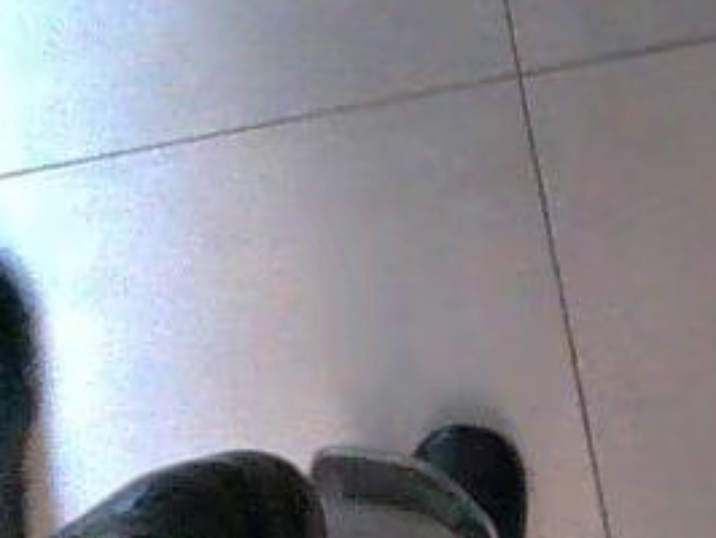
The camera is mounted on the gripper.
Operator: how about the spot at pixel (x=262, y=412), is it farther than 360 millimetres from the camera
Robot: Yes.
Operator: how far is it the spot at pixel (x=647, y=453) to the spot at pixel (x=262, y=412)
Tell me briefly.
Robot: Approximately 215 millimetres.
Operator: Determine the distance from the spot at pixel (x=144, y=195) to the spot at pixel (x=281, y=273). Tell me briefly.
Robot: Straight line: 86 millimetres.
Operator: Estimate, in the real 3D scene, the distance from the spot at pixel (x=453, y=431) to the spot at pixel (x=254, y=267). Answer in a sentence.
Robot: I get 142 millimetres.
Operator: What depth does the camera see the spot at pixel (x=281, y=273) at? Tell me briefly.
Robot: Depth: 619 millimetres.
